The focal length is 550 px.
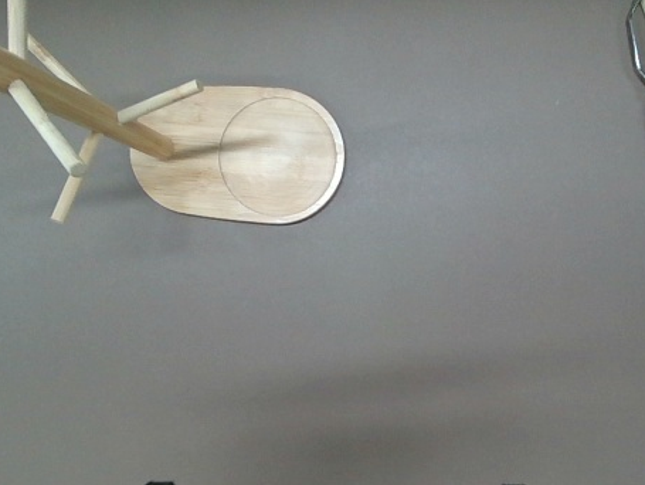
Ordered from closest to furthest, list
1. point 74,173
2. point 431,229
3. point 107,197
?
1. point 74,173
2. point 431,229
3. point 107,197

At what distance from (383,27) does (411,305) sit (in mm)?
283

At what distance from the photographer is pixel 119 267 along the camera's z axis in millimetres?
595

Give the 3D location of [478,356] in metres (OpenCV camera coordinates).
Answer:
(0.162, 0.119, 0.552)

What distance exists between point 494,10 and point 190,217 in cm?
37.3

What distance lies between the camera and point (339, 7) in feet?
1.882

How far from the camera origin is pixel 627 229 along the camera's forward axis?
1.763 feet

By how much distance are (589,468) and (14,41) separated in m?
0.611

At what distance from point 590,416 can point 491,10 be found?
42.9 centimetres

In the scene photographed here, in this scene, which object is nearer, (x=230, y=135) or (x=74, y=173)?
(x=74, y=173)

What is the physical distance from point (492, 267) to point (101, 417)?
44.3 cm

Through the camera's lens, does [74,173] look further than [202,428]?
No

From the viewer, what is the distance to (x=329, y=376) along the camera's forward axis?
569mm

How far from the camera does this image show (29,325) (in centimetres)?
60.5

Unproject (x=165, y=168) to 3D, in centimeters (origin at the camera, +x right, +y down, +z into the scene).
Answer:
(-15.8, -7.4, 58.3)

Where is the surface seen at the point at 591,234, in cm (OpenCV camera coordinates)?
(27.6, -0.8, 54.1)

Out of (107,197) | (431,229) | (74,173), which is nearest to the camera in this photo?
(74,173)

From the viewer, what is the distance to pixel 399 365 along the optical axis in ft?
1.841

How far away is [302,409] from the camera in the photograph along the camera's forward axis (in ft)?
1.876

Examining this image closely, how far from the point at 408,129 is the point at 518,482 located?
38.7 cm

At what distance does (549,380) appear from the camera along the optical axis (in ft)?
1.783

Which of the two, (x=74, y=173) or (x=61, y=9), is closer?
(x=74, y=173)

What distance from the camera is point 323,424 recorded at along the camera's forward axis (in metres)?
0.569
